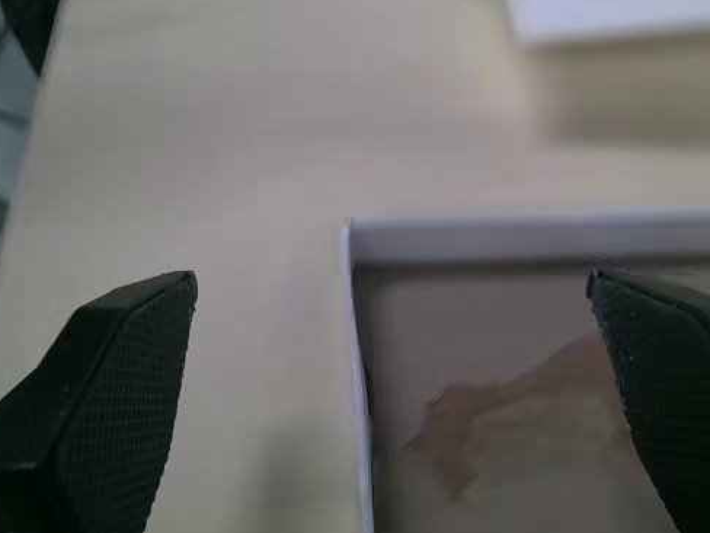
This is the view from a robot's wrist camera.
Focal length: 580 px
pixel (104, 497) distance from pixel (12, 481) (millimetres) ... 12
pixel (671, 409) depth (from camera) (millimetres) ... 79
larger camera distance pixel (451, 404) or pixel (12, 481) ... pixel (451, 404)
farther object (pixel (104, 497) | pixel (363, 227)) ... pixel (363, 227)
camera depth of pixel (178, 334) (millimetres) ... 92
